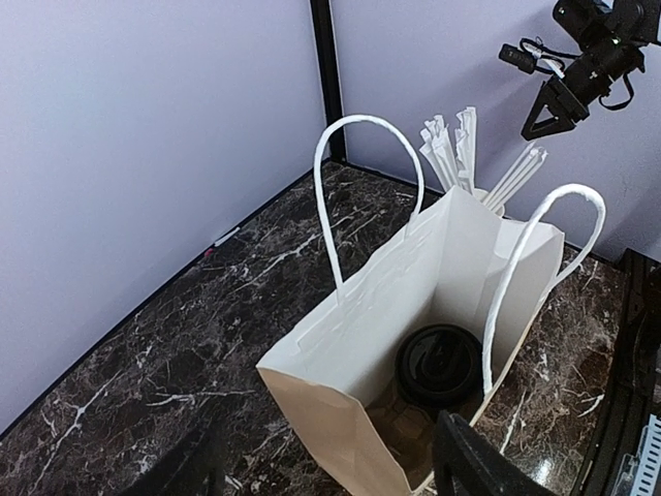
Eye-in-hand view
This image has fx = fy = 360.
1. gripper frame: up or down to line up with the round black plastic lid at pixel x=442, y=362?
Shift down.
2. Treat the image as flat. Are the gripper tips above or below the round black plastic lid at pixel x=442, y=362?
The gripper tips appear below the round black plastic lid at pixel x=442, y=362 in the image.
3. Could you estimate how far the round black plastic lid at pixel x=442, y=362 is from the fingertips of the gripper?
0.247 m from the fingertips.
